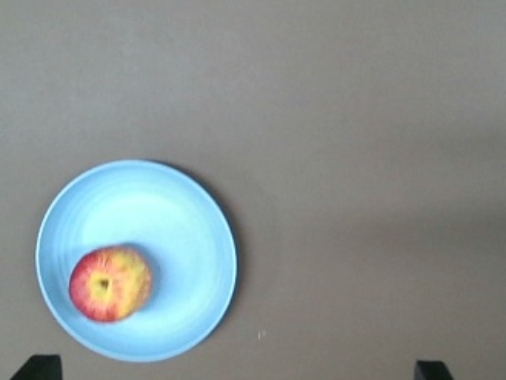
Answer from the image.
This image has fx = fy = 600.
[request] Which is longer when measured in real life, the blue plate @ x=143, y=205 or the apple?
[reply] blue plate
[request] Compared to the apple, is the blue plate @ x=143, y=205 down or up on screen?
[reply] up
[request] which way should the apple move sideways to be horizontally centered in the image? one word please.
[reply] right
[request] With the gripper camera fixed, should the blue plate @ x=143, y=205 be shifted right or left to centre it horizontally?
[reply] right
